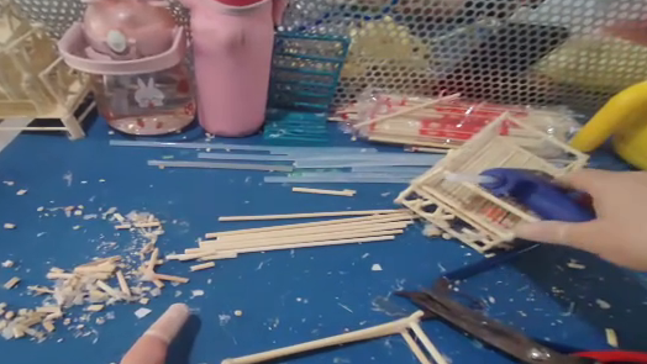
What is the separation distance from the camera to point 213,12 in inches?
13.77

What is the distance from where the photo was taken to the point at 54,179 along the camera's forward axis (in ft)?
1.142

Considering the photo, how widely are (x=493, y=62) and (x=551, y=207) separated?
380mm

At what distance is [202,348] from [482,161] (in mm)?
337

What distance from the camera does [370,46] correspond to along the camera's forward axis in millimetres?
568

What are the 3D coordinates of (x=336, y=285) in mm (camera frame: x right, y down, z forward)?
(9, 107, 297)

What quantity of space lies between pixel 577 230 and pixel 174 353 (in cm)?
28.3

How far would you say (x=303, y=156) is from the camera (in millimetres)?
445

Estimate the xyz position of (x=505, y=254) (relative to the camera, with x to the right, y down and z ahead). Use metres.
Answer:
(0.153, 0.086, 0.360)

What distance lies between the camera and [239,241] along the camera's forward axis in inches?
12.34

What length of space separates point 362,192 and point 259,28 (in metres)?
0.224

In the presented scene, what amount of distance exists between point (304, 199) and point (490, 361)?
0.725 feet

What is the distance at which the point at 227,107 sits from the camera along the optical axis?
42.5 cm

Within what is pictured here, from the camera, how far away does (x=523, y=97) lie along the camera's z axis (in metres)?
0.648

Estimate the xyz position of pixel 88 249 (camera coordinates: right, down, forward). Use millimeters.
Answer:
(-193, 72, 284)

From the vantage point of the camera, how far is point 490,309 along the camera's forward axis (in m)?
0.306

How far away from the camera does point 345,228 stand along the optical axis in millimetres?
347

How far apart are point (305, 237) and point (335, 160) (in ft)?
0.492
